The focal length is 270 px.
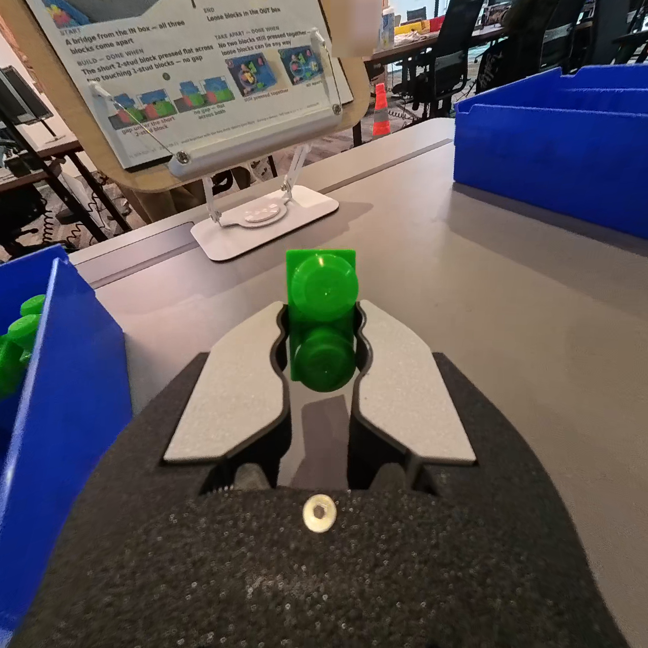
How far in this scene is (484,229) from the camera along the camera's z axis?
334 millimetres

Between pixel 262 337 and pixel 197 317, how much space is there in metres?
0.241

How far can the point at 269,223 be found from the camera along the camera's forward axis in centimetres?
43.1

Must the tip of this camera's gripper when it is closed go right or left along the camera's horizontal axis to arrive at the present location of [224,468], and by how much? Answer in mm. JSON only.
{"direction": "left", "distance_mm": 21}

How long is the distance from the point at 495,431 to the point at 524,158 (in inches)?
15.86

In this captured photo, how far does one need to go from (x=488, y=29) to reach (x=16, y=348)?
4115 mm

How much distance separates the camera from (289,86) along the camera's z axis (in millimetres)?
320

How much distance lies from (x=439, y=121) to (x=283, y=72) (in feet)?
1.833

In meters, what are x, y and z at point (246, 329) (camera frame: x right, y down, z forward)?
(-0.030, 0.002, 0.105)

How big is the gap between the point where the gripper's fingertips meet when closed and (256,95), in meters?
0.307

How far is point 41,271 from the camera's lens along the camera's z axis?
252mm

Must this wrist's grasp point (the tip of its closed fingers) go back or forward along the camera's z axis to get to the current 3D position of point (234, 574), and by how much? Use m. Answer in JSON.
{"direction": "back", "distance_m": 0.101}

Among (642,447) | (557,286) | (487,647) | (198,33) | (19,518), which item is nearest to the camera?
(487,647)

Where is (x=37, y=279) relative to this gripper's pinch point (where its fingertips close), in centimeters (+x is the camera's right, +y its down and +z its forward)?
(-26.5, -3.2, 11.0)

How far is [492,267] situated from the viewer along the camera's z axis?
0.285 meters

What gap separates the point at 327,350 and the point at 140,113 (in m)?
0.328

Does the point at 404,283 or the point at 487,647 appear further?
the point at 404,283

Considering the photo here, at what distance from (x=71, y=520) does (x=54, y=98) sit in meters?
0.368

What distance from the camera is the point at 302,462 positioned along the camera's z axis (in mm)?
183

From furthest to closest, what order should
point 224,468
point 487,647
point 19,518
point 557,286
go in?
1. point 557,286
2. point 19,518
3. point 224,468
4. point 487,647

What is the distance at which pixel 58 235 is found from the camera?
2415 mm

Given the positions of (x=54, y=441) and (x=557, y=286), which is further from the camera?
(x=557, y=286)

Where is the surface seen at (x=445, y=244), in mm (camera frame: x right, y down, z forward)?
(146, -95, 326)

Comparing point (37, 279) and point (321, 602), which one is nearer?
point (321, 602)

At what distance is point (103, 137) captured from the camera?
0.263 metres

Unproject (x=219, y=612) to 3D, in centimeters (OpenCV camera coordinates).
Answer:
(-1.5, 4.1, 3.9)

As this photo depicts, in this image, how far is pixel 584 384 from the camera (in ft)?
0.613
